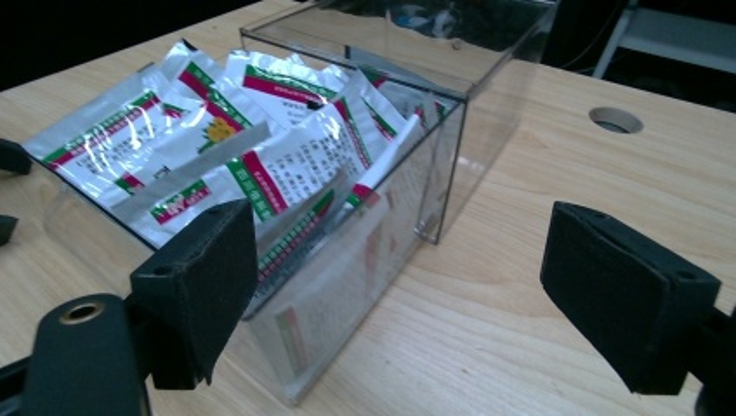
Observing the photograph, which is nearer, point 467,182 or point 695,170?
point 467,182

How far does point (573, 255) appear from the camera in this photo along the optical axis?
8.5cm

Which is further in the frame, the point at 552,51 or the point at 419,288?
the point at 552,51

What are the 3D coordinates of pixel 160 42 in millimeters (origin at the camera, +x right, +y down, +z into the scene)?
(-272, -218, 493)

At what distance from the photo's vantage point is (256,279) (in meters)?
0.096

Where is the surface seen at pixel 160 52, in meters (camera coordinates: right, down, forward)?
(-0.259, -0.194, 0.469)

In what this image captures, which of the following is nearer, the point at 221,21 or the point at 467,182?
the point at 467,182

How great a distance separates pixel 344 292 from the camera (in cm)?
16.8

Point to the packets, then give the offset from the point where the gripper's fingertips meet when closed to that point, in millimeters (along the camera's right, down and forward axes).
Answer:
(261,148), offset (-53, -32, 46)

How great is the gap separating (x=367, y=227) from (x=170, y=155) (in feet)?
0.295

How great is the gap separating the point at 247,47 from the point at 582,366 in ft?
0.885

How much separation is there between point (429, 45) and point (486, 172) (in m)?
0.141

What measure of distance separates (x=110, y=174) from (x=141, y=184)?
0.027m

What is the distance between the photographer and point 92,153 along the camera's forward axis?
178 millimetres

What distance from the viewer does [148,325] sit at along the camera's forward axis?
0.207ft

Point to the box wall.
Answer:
(486,111)

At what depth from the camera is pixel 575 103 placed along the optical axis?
395 mm

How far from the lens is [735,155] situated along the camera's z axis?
33.7cm

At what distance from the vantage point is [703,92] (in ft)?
5.405
